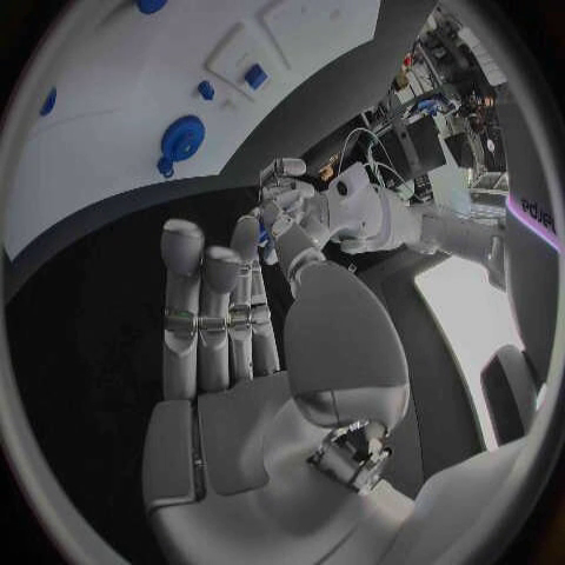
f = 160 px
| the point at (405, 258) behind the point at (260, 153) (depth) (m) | 1.89 |
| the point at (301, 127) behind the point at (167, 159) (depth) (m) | 0.21 |
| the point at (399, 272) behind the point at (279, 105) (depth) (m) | 1.97 |
